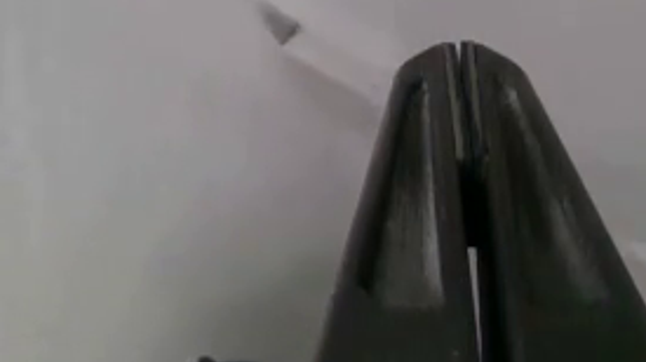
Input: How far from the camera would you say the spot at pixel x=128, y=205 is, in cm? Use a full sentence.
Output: The spot at pixel x=128, y=205 has a depth from the camera of 92.4 cm.
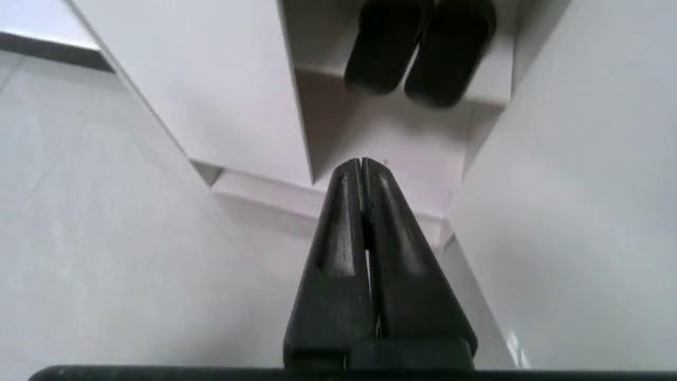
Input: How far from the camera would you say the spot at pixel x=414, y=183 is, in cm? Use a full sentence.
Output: The spot at pixel x=414, y=183 has a depth from the camera of 67.4 cm.
